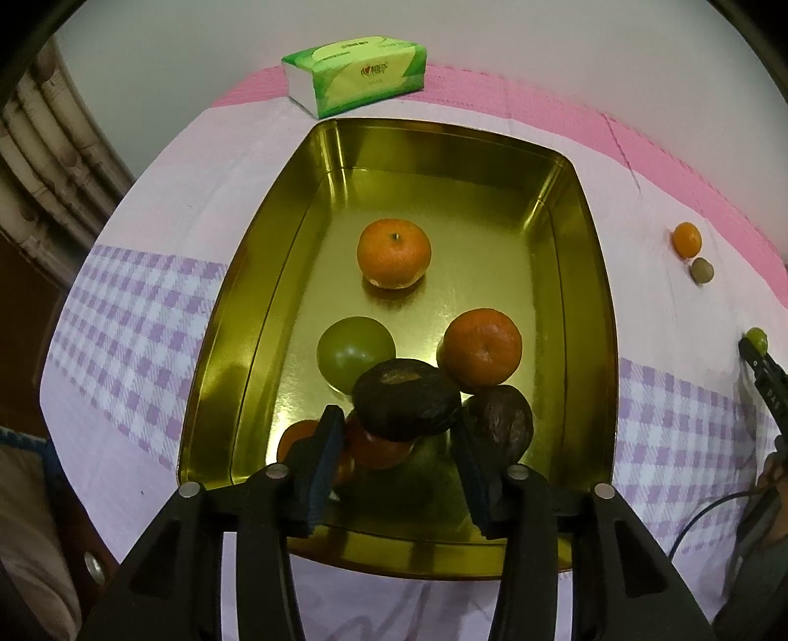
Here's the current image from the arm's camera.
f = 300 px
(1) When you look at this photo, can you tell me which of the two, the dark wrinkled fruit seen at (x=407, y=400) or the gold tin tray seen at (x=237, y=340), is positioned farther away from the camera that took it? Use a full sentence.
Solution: Of the pair the dark wrinkled fruit seen at (x=407, y=400) and the gold tin tray seen at (x=237, y=340), the one farther out is the gold tin tray.
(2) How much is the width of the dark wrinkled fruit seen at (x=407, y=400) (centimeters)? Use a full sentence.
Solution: A gripper closing on the dark wrinkled fruit seen at (x=407, y=400) needs an opening of about 4.0 cm.
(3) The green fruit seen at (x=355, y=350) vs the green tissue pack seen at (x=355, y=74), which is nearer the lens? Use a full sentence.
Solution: Out of the green fruit seen at (x=355, y=350) and the green tissue pack seen at (x=355, y=74), closest to the camera is the green fruit.
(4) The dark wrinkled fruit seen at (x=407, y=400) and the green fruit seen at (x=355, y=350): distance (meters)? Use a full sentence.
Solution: From the dark wrinkled fruit seen at (x=407, y=400) to the green fruit seen at (x=355, y=350) it is 0.035 m.
